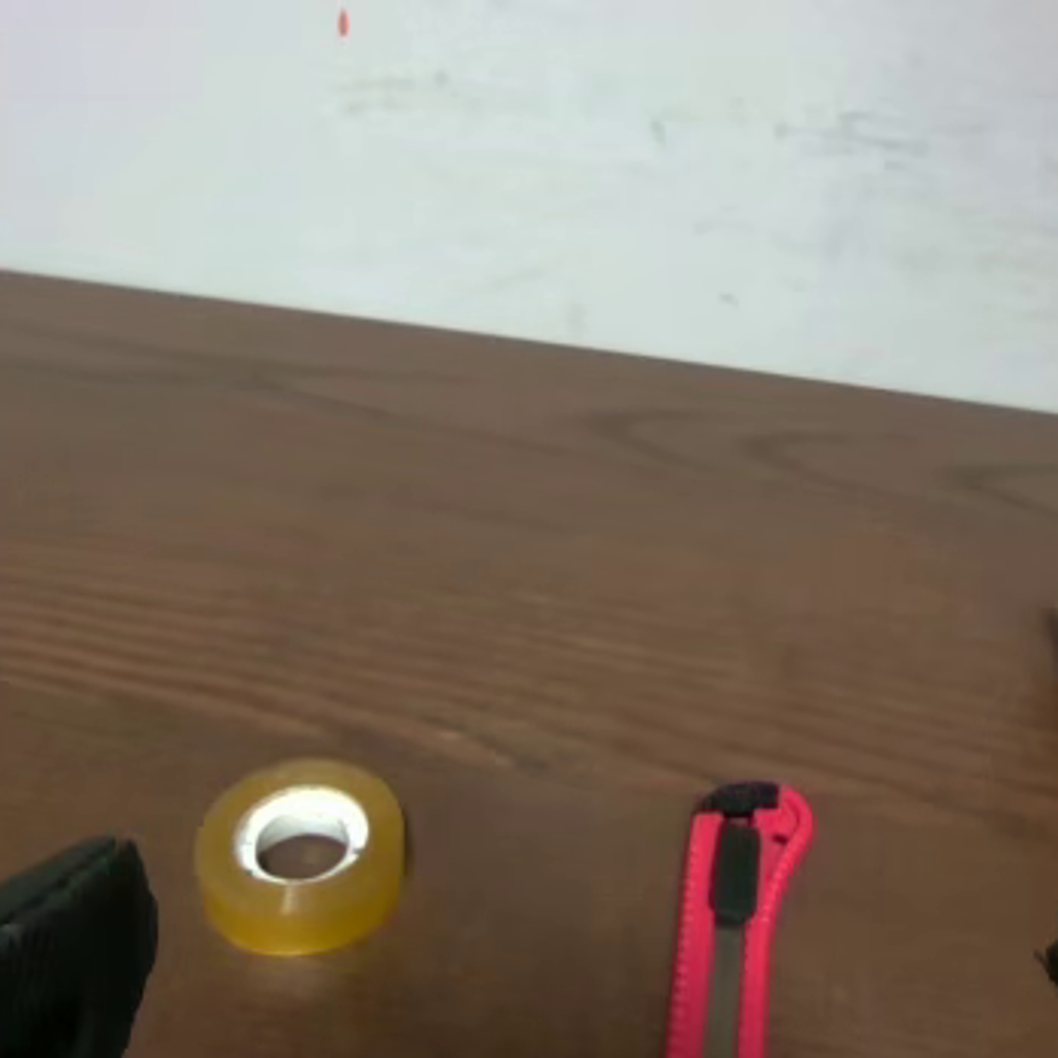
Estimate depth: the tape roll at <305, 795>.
roughly 11.3 inches

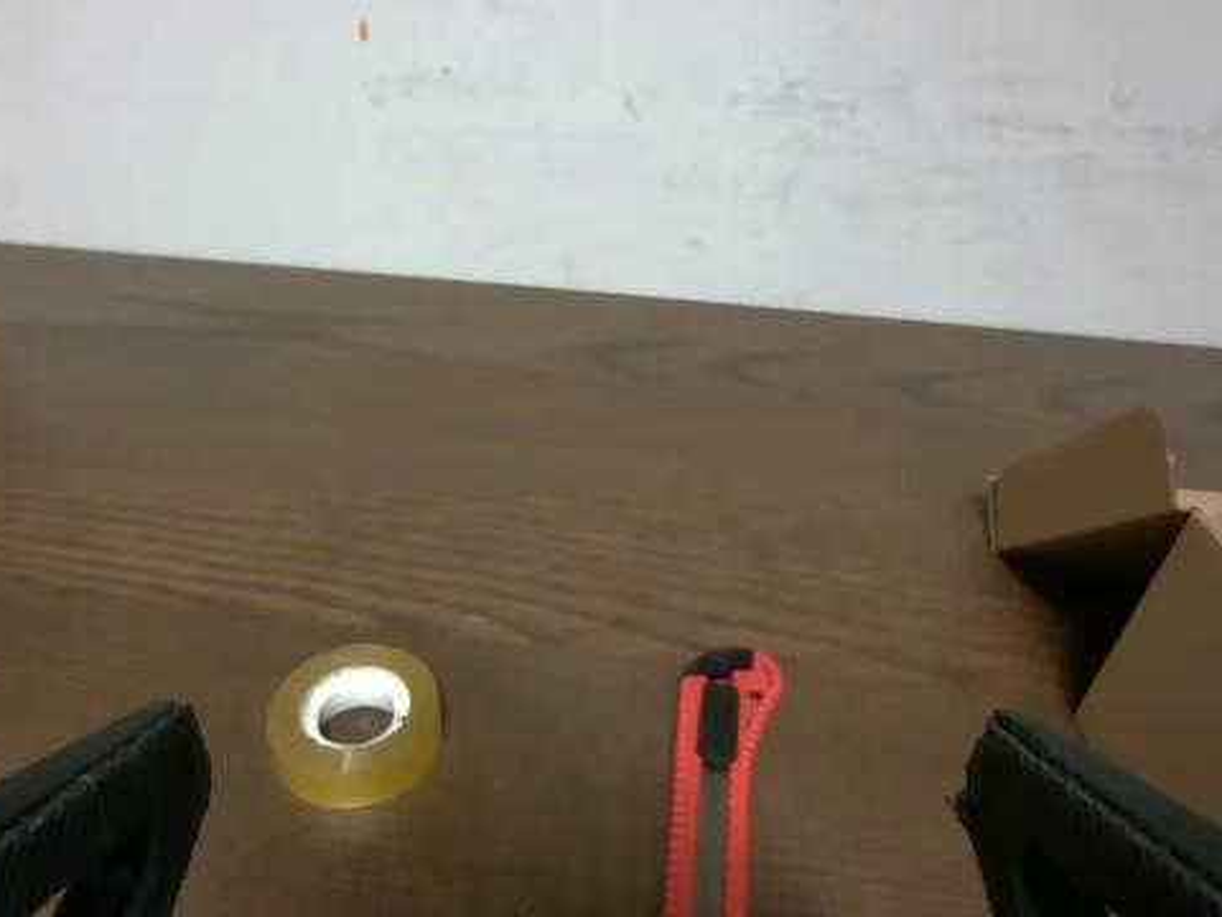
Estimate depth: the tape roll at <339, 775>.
roughly 10.2 inches

